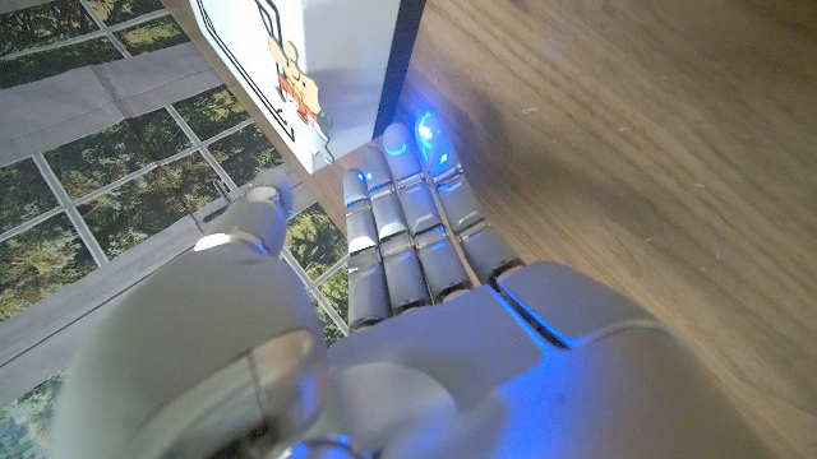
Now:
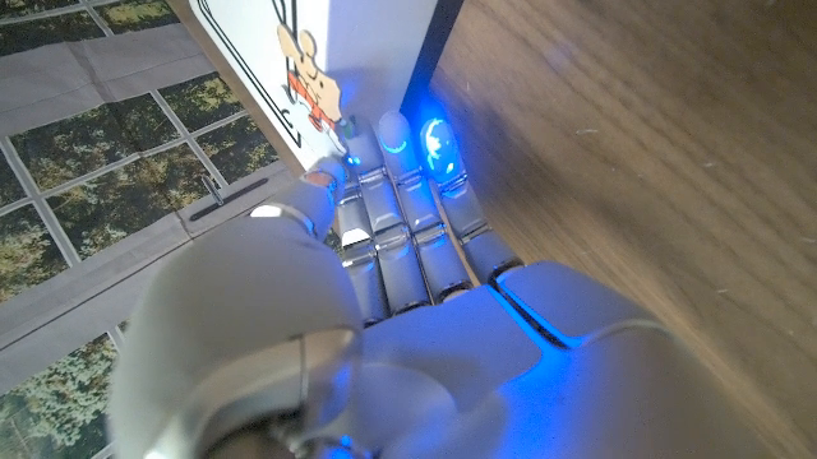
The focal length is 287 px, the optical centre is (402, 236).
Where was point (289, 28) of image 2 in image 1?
[276, 39]
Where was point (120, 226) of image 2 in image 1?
[142, 228]
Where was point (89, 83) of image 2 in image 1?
[111, 101]
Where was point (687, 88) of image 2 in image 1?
[595, 67]
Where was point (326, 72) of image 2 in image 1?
[306, 73]
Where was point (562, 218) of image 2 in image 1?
[521, 189]
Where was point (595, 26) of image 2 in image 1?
[523, 21]
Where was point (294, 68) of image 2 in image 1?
[283, 72]
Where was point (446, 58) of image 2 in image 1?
[416, 56]
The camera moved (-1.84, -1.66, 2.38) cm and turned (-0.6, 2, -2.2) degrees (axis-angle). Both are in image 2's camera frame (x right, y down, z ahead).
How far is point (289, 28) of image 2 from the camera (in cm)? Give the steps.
Same point in image 1: (276, 39)
Lens distortion: small, but non-square pixels can throw off triangulation
Estimated depth ~ 11.8 cm
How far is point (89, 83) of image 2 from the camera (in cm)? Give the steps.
Same point in image 1: (111, 101)
Lens distortion: small, but non-square pixels can throw off triangulation
Estimated depth ~ 47.8 cm
